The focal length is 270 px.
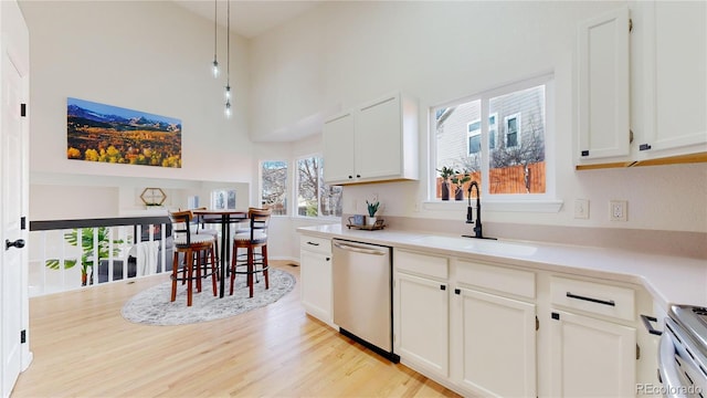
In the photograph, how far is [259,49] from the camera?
500cm

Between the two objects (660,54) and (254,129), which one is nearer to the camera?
(660,54)

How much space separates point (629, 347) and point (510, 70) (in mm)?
1782

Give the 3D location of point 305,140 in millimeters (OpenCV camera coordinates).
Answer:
(-887, -1071, 5031)

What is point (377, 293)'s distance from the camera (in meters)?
2.05

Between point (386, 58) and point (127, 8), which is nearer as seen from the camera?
point (386, 58)

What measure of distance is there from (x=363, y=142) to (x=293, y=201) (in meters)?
2.94

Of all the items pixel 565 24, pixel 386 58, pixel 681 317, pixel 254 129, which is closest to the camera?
pixel 681 317

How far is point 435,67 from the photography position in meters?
2.41

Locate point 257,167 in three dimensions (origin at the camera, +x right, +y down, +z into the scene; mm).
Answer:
(-1890, -623, 5391)

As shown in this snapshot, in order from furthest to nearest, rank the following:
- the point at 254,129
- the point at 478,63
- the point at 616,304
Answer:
the point at 254,129 > the point at 478,63 > the point at 616,304

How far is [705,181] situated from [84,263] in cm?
601

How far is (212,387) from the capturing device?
173 centimetres

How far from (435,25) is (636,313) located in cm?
241

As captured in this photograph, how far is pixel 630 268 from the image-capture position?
46.3 inches

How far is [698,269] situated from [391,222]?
6.32 feet

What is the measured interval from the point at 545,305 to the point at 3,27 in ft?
10.5

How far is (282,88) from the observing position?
444cm

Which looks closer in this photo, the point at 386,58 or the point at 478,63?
the point at 478,63

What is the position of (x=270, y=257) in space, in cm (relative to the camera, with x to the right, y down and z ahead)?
(-160, 111, 522)

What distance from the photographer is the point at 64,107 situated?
11.4ft

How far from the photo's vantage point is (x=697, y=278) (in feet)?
3.45

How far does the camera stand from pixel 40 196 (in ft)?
16.2
